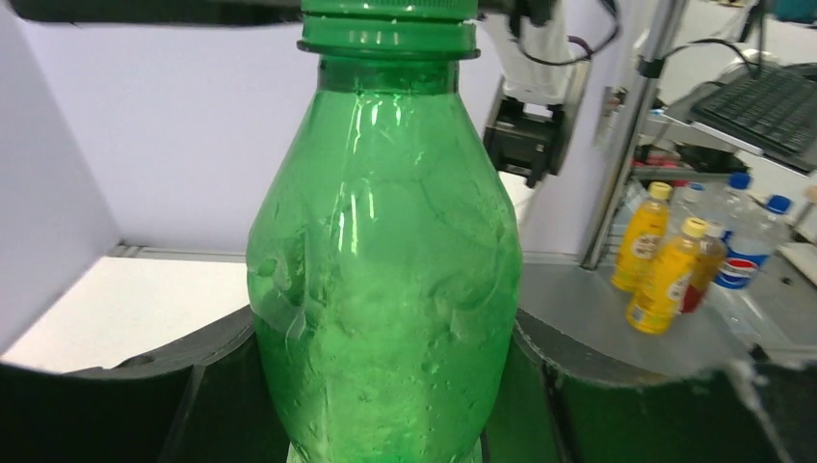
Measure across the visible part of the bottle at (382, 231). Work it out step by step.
Physical span ≈ 5.5 cm
Opposite edges: (250, 231), (516, 231)
Apparent span = 516 − 250 = 266 px
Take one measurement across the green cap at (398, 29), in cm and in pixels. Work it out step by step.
Physical span ≈ 3.0 cm
Opposite edges: (303, 29), (474, 29)
Apparent span = 474 − 303 = 171 px
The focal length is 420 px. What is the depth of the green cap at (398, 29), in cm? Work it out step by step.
Depth = focal length × physical span / apparent span = 420 × 3.0 / 171 = 7.4 cm
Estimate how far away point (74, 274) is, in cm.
82.0
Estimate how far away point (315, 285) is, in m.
0.075
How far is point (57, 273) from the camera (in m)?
0.780
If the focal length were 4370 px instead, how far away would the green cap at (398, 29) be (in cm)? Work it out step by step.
Depth = focal length × physical span / apparent span = 4370 × 3.0 / 171 = 76.7 cm
